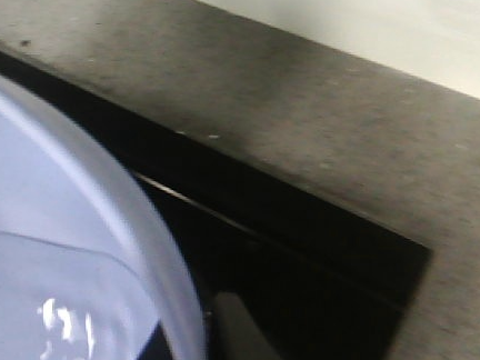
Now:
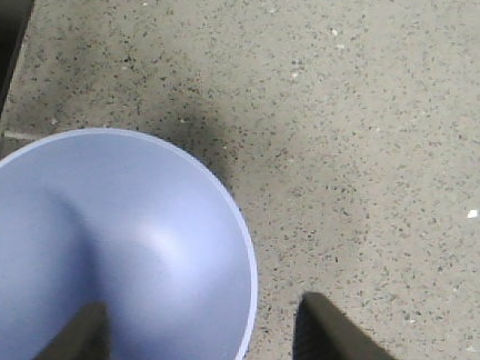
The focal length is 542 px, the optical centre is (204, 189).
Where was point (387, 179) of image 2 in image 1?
out of view
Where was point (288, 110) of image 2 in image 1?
out of view
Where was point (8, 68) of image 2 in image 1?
[384, 352]
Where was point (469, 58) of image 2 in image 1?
out of view
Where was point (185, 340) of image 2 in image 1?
out of view
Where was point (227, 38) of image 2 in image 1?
out of view
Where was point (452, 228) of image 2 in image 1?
out of view
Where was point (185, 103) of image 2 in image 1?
out of view
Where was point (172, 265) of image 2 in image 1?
out of view
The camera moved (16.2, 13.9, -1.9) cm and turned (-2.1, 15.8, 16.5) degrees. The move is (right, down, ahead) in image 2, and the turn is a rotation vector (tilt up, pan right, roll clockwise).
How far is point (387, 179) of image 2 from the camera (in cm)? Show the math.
Match in image 1: out of view, so can't triangulate
Estimated depth ~ 32.9 cm
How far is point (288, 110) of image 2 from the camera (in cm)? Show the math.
Match in image 1: out of view, so can't triangulate
Estimated depth ~ 34.4 cm
